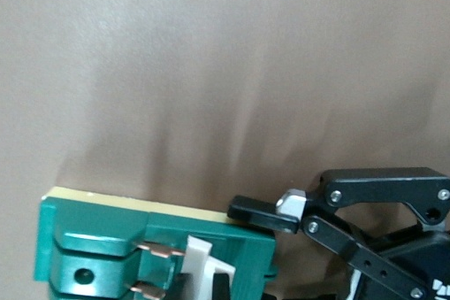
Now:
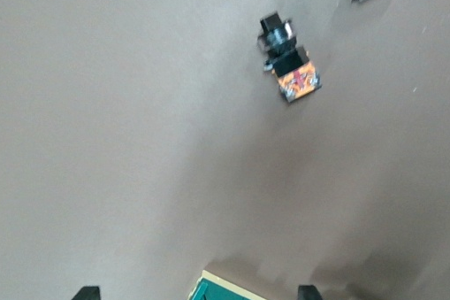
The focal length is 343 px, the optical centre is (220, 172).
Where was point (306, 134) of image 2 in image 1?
out of view
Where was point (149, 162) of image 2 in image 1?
out of view
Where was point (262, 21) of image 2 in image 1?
out of view
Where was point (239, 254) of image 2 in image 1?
[115, 129]
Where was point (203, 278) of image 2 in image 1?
[49, 197]
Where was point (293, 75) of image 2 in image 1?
out of view
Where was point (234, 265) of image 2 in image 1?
[116, 158]
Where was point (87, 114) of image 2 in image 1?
out of view
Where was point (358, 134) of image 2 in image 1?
out of view
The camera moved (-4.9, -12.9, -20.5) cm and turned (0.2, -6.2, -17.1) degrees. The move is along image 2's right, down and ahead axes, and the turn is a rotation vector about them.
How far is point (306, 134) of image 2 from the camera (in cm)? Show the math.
In image 1: out of view, so can't triangulate
Depth by eye ≈ 35.3 cm
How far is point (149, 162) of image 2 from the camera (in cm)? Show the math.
In image 1: out of view, so can't triangulate
Depth by eye ≈ 36.8 cm
